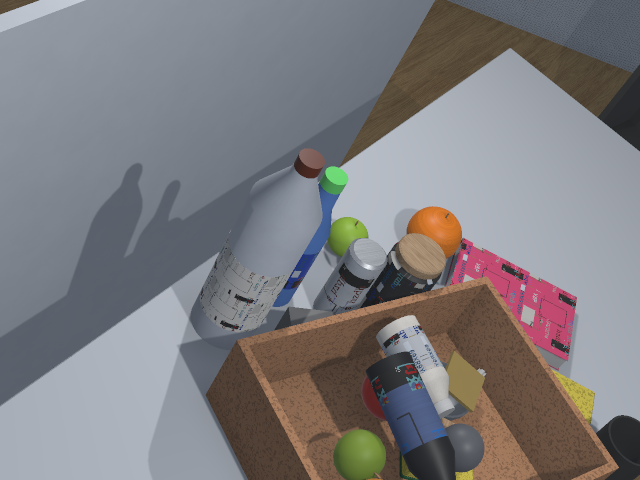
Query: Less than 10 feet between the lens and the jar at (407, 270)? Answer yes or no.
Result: yes
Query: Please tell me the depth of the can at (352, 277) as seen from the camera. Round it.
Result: around 4 feet
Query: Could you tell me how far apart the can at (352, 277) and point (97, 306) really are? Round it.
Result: around 2 feet
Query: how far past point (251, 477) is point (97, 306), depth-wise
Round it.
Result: around 2 feet
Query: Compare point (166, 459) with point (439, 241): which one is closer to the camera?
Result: point (166, 459)
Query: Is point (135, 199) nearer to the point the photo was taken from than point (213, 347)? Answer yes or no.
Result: no
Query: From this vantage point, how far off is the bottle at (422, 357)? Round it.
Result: around 4 feet
